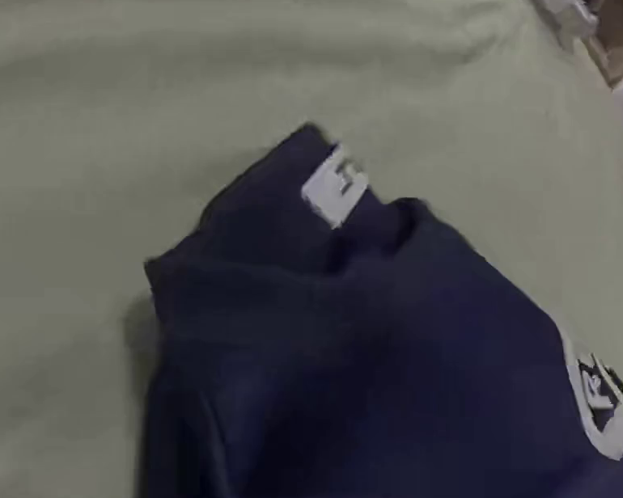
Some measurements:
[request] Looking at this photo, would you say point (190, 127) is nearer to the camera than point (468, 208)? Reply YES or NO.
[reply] YES
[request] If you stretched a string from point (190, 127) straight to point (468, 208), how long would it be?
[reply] about 16.2 centimeters
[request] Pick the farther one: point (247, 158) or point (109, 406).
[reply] point (247, 158)
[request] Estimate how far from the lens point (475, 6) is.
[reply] about 37.6 centimeters
